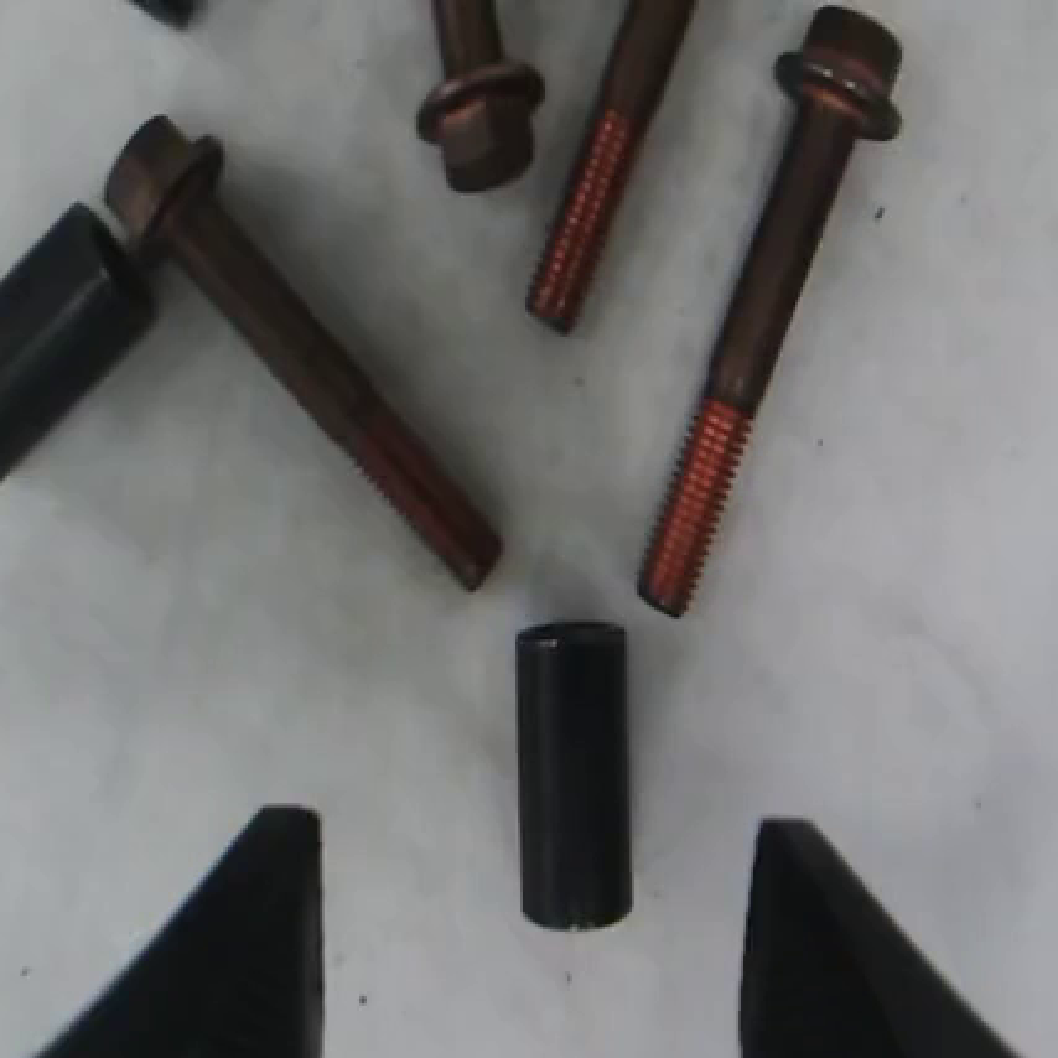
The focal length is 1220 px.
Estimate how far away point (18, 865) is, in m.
0.176
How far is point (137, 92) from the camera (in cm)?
16.4
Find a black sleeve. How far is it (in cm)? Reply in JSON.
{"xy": [573, 776], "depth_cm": 16.5}
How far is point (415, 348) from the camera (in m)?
0.170
